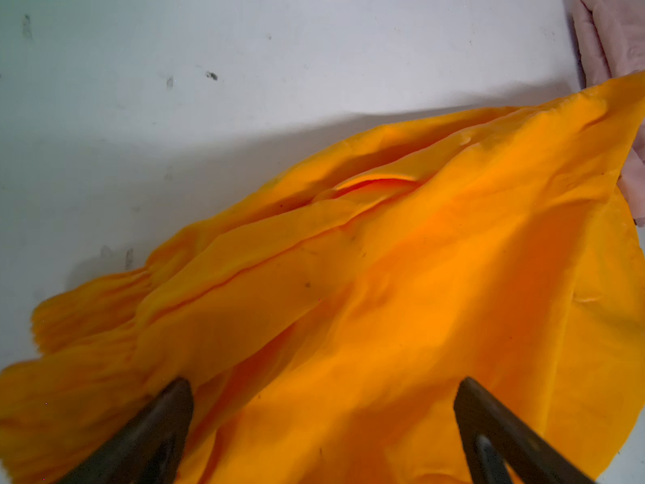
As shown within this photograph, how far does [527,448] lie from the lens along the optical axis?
6.6cm

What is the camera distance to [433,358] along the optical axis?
0.584 feet

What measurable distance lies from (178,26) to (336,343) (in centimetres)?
19.4

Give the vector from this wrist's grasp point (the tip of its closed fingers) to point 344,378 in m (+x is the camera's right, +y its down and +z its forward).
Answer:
(0.013, 0.024, 0.062)

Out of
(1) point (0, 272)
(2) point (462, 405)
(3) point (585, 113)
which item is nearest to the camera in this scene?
(2) point (462, 405)

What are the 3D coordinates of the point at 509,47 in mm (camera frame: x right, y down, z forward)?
(200, -194, 286)

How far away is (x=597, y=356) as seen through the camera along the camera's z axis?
0.794ft

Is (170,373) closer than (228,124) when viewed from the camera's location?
Yes

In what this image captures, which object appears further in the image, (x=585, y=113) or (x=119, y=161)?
(x=585, y=113)

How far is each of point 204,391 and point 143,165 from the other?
10.8cm

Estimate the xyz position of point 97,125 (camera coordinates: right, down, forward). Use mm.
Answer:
(-113, -55, 135)

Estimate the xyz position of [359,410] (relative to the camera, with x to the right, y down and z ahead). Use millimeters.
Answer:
(22, 92, 161)

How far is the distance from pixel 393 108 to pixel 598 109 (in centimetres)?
19.1

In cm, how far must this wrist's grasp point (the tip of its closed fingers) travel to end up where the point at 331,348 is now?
5.8

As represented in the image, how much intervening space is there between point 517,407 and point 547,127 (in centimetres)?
18.9

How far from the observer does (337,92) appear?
0.631 feet

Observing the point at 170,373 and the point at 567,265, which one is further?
the point at 567,265

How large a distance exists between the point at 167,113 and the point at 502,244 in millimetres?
233

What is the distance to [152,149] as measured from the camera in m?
0.143

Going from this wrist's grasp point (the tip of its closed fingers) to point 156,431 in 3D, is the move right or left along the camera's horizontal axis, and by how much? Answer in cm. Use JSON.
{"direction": "left", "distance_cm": 4.5}

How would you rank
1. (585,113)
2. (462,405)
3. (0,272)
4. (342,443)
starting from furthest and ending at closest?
(585,113) → (342,443) → (0,272) → (462,405)

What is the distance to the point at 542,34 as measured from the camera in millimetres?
318

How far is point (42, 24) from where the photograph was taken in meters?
0.131

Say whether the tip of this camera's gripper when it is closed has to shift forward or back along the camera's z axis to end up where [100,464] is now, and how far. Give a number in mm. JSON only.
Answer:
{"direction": "back", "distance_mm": 33}

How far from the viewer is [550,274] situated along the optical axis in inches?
7.85

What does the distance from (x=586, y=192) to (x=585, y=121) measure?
64 mm

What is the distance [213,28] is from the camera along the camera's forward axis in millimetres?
164
